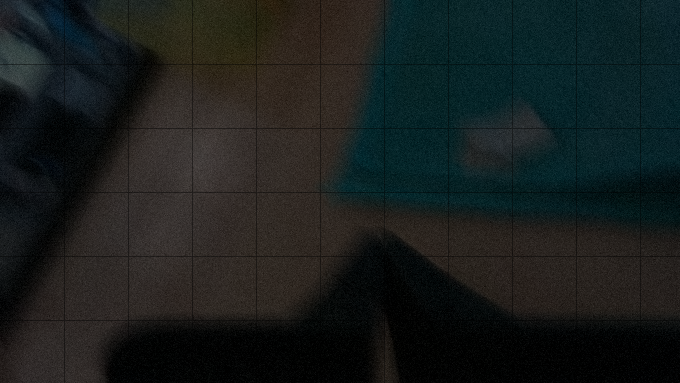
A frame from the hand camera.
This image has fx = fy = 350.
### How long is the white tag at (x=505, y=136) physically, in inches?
1.3 inches

